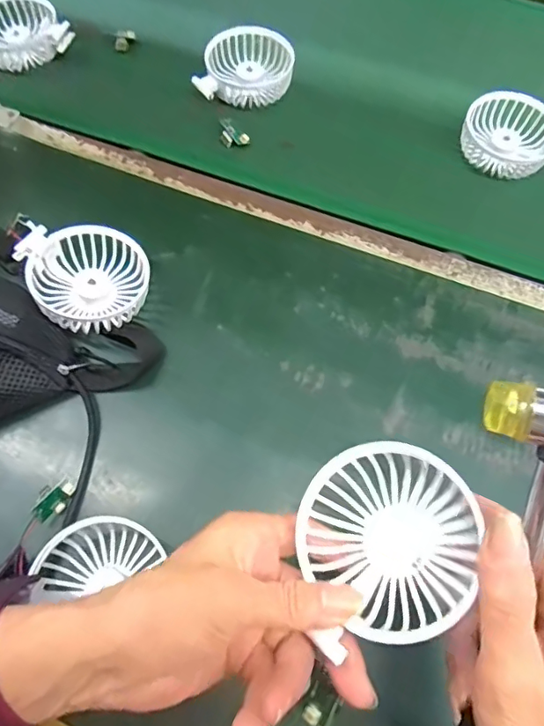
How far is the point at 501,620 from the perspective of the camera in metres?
0.210

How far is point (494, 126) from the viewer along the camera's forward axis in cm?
49.9

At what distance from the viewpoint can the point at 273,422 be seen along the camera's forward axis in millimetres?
393

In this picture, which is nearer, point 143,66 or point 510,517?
point 510,517

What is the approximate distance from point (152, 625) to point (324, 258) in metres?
0.324

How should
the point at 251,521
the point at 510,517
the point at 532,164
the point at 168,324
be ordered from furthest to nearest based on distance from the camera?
the point at 532,164 → the point at 168,324 → the point at 251,521 → the point at 510,517

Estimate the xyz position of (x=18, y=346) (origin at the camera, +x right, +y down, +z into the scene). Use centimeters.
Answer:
(-18.1, -1.2, 36.6)

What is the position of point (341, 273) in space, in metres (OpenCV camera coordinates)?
(0.060, -0.077, 0.444)

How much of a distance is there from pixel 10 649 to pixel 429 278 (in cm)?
38.5

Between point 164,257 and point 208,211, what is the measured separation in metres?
0.061

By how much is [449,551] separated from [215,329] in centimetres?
24.4

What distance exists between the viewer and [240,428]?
0.394m

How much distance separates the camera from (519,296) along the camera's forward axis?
43.9 centimetres

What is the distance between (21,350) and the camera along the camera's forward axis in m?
0.367

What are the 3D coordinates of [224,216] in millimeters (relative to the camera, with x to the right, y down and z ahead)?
(-43, -132, 463)

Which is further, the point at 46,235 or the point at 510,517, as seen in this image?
the point at 46,235

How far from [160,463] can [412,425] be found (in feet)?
0.629

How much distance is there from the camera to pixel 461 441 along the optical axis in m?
0.385

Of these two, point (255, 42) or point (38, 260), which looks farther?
point (255, 42)

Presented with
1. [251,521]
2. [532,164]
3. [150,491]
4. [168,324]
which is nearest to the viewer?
[251,521]

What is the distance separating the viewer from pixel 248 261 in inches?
17.49

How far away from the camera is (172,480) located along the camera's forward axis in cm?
38.0

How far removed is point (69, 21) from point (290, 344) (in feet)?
1.373
